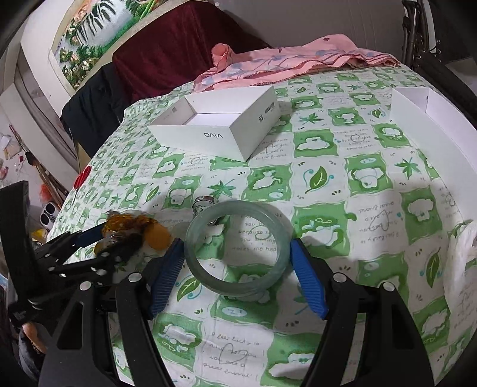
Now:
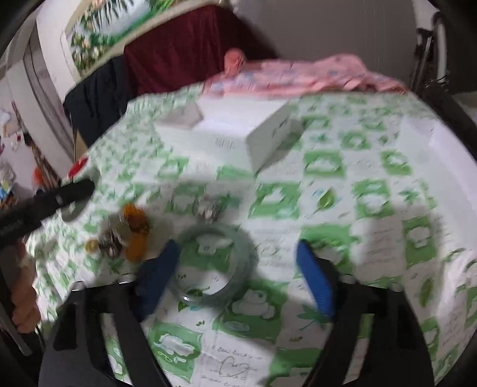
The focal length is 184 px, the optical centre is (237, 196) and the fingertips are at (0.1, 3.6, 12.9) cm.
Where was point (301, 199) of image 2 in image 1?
[293, 180]
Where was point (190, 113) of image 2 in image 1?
[182, 109]
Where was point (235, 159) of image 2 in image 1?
[226, 148]
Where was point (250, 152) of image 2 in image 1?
[238, 140]
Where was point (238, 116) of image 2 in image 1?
[227, 106]
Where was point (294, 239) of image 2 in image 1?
[288, 221]
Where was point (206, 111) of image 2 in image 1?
[196, 106]
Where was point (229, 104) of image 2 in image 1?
[217, 96]
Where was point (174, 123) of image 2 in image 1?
[167, 121]
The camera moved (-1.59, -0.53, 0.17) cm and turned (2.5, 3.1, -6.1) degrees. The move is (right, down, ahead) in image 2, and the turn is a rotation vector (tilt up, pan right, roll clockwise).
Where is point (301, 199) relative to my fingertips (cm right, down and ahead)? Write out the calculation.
Same point in image 1: (293, 180)
Lens distortion: too large to triangulate
Depth ≈ 15.4 cm
Right of the camera ≈ 5.7 cm
Down from the camera ≈ 0.3 cm
Offset = (right, down, depth) − fingertips = (5.7, 0.3, 15.4) − (0.1, 3.6, 12.9) = (5.6, -3.3, 2.5) cm
Is that point where the fingertips would close? no
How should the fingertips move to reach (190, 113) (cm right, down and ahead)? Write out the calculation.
Same point in image 1: (182, 109)
Lens distortion: too large to triangulate
Depth ≈ 29.9 cm
Right of the camera ≈ -8.3 cm
Down from the camera ≈ -14.9 cm
Offset = (right, down, depth) − fingertips = (-8.3, -14.9, 29.9) − (0.1, 3.6, 12.9) = (-8.4, -18.5, 17.0) cm
Is that point where the fingertips would close? no
